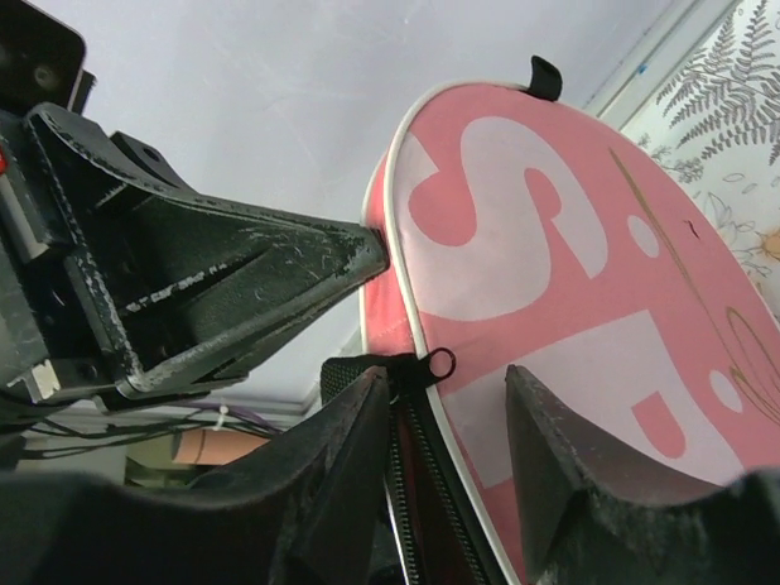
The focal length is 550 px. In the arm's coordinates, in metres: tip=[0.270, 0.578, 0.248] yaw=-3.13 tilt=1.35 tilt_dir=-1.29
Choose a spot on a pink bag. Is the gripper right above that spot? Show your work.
Pink bag: pixel (564, 274)
Where the gripper would land: (446, 376)
Error right in the image ~ 0.002 m
Error up in the image ~ 0.045 m
Image right, in the arm's axes = (cos(yaw), sin(yaw)) = (cos(-3.13), sin(-3.13)) = (-1.000, -0.012)
Image up, in the arm's axes = (-sin(yaw), cos(yaw)) = (0.012, -1.000)
Move = error right * image right + error up * image up = 0.002 * (-1.000, -0.012) + 0.045 * (0.012, -1.000) = (-0.001, -0.045) m
New position = tip + move = (0.270, 0.578) + (-0.001, -0.045) = (0.269, 0.533) m
Distance to move = sqrt((-0.001)**2 + (-0.045)**2) = 0.045 m
Lined up (within 0.02 m)? 0.045 >= 0.02, so no
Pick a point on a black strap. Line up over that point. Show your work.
Black strap: pixel (545, 78)
Where the gripper would land: (446, 376)
Error right in the image ~ -0.022 m (measured parallel to the ground, though from here the point appears right of the landing spot)
Error up in the image ~ 0.167 m
Image right, in the arm's axes = (cos(yaw), sin(yaw)) = (cos(-3.13), sin(-3.13)) = (-1.000, -0.012)
Image up, in the arm's axes = (-sin(yaw), cos(yaw)) = (0.012, -1.000)
Move = error right * image right + error up * image up = -0.022 * (-1.000, -0.012) + 0.167 * (0.012, -1.000) = (0.024, -0.167) m
New position = tip + move = (0.270, 0.578) + (0.024, -0.167) = (0.294, 0.411) m
Distance to move = sqrt(0.024**2 + (-0.167)**2) = 0.169 m
Lined up already (within 0.02 m)? 0.169 >= 0.02, so no
